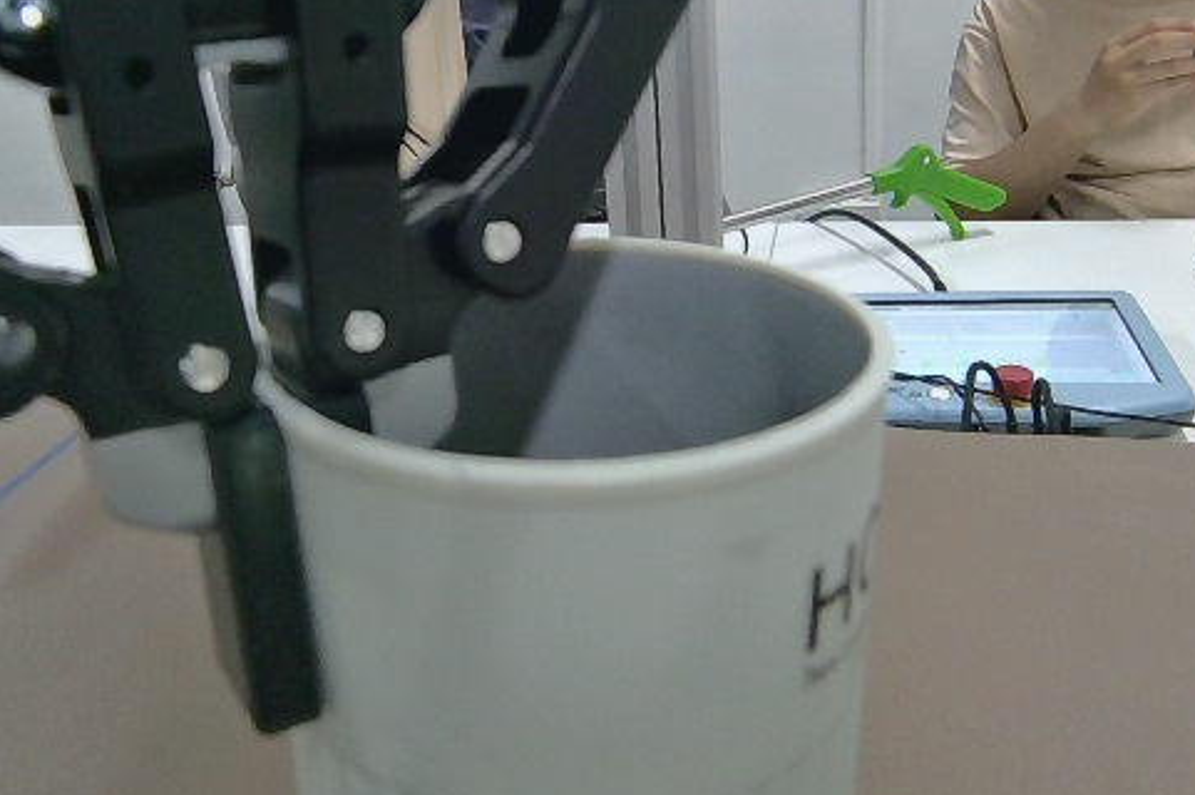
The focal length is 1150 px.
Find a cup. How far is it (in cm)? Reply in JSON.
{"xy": [590, 555], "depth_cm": 11.9}
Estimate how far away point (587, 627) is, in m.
0.12
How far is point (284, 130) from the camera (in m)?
0.13
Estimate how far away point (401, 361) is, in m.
0.13
